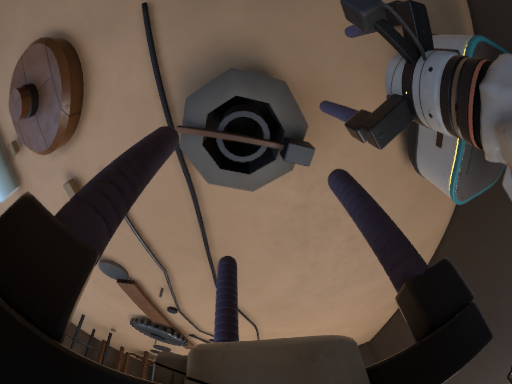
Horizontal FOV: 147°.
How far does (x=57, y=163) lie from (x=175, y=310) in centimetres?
98.2

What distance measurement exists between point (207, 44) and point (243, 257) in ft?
2.376

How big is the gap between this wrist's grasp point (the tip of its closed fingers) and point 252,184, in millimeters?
299

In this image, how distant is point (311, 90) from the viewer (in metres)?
0.456

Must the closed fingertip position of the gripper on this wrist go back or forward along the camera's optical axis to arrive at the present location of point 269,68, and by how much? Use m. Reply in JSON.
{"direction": "forward", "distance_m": 0.282}

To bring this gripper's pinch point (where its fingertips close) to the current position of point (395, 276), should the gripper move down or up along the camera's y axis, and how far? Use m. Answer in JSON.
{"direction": "down", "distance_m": 0.029}

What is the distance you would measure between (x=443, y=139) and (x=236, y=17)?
0.600 meters

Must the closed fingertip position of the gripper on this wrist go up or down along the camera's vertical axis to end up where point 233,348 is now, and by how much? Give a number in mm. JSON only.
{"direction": "down", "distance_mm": 28}

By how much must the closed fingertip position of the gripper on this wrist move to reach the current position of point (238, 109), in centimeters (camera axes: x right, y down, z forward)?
(-2.8, -17.2, 24.0)

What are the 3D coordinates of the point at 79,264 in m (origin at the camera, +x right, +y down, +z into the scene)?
(-0.036, 0.015, 0.028)

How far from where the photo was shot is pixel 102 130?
0.452 meters

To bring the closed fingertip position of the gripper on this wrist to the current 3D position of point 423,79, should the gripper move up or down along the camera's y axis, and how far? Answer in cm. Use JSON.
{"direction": "up", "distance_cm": 8.2}

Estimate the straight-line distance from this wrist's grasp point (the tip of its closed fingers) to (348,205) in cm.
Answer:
7.0

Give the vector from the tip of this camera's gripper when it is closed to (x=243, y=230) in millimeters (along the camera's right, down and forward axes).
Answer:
(-36, 129, 541)

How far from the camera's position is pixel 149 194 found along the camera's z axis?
0.579m

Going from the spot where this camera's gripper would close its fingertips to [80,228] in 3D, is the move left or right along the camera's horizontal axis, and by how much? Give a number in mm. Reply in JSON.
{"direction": "left", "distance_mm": 33}

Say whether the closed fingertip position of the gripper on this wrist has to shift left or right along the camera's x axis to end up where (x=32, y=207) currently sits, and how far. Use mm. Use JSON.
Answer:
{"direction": "left", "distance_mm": 41}

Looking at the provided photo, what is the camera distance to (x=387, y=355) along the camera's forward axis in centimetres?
161.9

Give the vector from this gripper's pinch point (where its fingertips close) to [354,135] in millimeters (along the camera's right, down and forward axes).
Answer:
(96, -55, 19)

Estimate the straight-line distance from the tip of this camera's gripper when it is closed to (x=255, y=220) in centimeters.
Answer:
52.9
